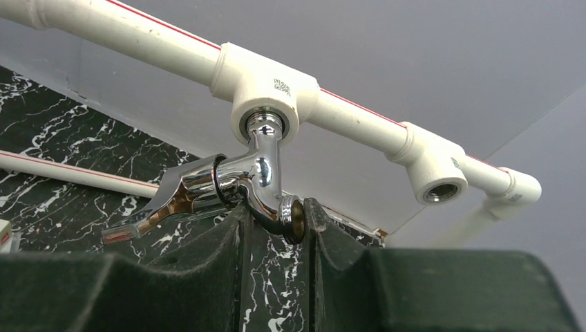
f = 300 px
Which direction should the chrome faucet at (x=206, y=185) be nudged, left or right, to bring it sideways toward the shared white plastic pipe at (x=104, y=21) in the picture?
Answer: left
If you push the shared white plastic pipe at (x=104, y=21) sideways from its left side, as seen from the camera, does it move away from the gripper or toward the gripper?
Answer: toward the gripper
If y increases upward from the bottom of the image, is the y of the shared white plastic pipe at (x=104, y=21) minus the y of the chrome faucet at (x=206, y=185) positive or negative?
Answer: positive
